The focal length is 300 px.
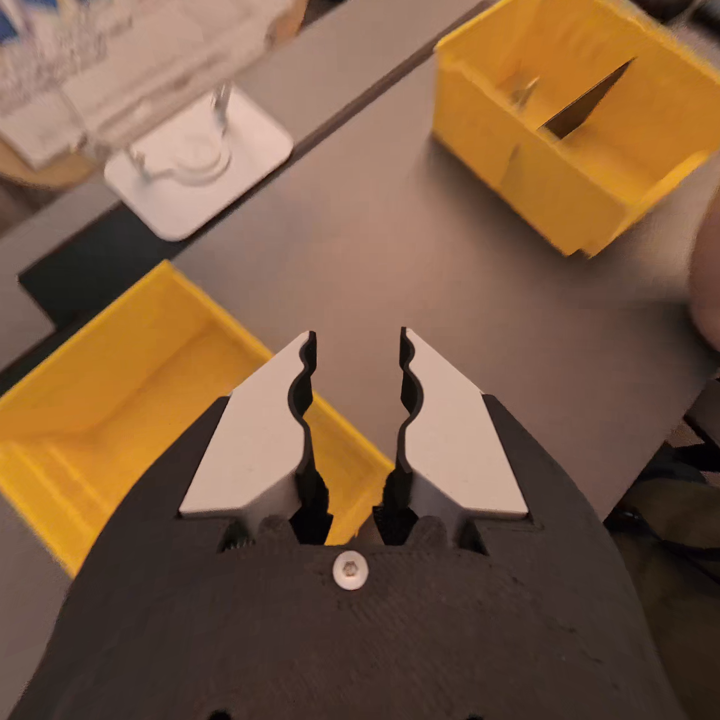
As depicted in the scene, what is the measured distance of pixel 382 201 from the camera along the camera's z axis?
0.413 m

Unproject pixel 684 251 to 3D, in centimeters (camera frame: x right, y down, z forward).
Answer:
(43.0, -14.3, 40.0)

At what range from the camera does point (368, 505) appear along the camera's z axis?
27.8 cm

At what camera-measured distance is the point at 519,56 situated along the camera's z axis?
443 mm

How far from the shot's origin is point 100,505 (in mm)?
276

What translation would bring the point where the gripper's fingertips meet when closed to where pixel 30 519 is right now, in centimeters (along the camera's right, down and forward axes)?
(-24.9, 13.6, 7.7)

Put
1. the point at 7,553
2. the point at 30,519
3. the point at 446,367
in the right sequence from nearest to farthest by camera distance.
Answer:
1. the point at 446,367
2. the point at 30,519
3. the point at 7,553

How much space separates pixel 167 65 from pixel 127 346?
0.254 metres

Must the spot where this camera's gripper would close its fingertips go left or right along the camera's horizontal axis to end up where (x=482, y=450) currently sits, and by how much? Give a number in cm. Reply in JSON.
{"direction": "right", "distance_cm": 3.1}

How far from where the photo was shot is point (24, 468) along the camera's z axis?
25.7 centimetres

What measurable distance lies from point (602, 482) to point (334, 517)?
29.9 centimetres

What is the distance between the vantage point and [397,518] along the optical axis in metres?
0.319

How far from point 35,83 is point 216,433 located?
334 millimetres

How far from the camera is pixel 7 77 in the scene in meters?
0.215

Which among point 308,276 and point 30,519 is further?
point 308,276

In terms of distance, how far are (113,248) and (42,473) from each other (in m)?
0.278

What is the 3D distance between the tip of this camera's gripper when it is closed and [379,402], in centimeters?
21.1

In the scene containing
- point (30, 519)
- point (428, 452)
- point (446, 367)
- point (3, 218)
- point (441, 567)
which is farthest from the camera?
point (3, 218)

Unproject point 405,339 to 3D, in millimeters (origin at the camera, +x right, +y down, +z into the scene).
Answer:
(18, -8, 123)

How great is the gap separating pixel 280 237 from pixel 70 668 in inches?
16.32

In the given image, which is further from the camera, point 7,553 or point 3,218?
point 3,218

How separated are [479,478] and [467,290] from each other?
0.354 metres

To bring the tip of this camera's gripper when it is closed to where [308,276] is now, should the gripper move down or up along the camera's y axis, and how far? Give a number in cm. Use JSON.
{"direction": "up", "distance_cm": 9.2}

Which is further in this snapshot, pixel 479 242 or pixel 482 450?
pixel 479 242

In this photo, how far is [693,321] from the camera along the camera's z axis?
0.370m

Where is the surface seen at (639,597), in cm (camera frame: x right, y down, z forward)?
(30.0, 25.5, 32.4)

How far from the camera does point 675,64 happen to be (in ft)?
1.140
